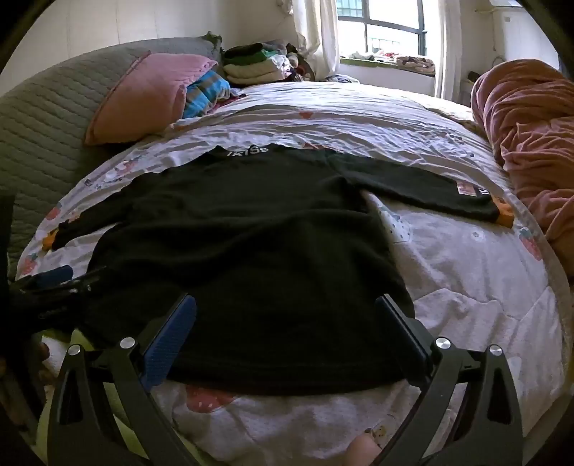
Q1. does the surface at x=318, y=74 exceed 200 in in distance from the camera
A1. No

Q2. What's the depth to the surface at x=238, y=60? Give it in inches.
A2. About 55.7 in

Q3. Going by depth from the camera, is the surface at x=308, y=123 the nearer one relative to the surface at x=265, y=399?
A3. No

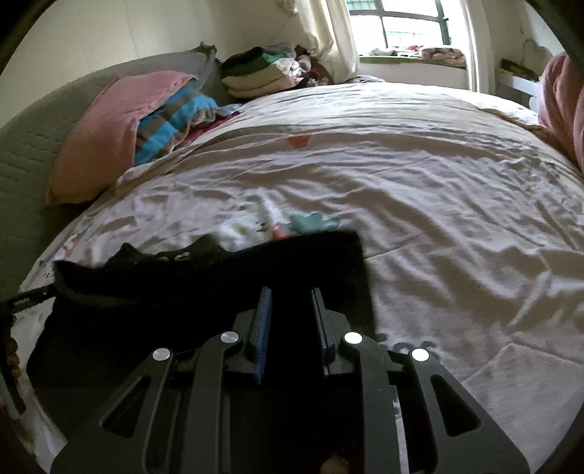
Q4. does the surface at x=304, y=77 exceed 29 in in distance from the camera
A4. Yes

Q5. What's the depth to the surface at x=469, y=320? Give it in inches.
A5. About 4.3 in

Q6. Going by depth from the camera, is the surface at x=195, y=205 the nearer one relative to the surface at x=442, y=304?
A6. No

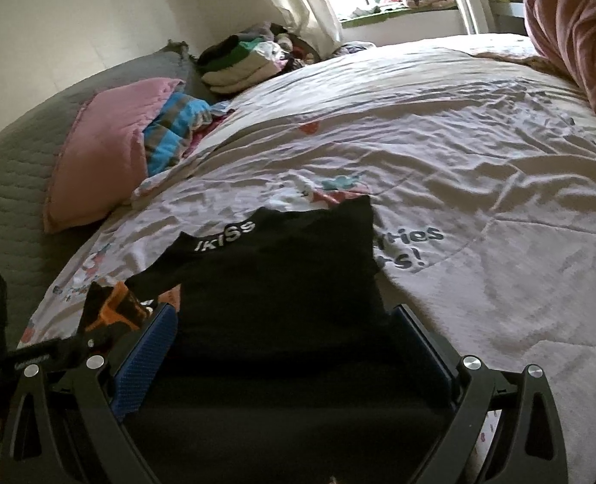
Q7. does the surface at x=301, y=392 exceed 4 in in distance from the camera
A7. Yes

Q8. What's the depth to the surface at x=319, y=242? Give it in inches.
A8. About 10.6 in

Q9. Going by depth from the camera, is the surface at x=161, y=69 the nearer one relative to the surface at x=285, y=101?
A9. No

